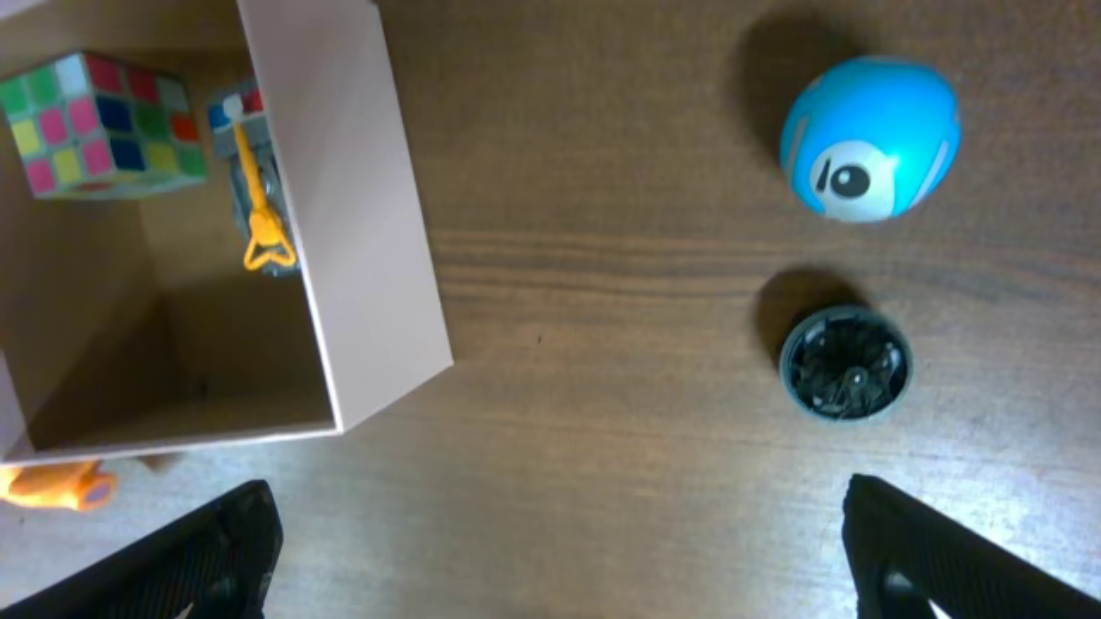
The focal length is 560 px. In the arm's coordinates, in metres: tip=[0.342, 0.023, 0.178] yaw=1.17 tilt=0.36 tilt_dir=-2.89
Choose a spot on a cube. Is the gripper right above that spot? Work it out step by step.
Cube: pixel (100, 119)
Where the gripper would land: (632, 323)
Error right in the image ~ -0.247 m
Error up in the image ~ 0.098 m
Image right, in the arm's axes = (cos(yaw), sin(yaw)) = (cos(1.17), sin(1.17)) = (0.390, 0.921)
Image up, in the arm's axes = (-sin(yaw), cos(yaw)) = (-0.921, 0.390)
Move = error right * image right + error up * image up = -0.247 * (0.390, 0.921) + 0.098 * (-0.921, 0.390) = (-0.187, -0.189) m
Target = tip + move = (0.342, 0.023) + (-0.187, -0.189) = (0.155, -0.166) m
Length of the move = sqrt((-0.187)**2 + (-0.189)**2) = 0.266 m
Lined up (within 0.02 m)? 0.266 >= 0.02, so no
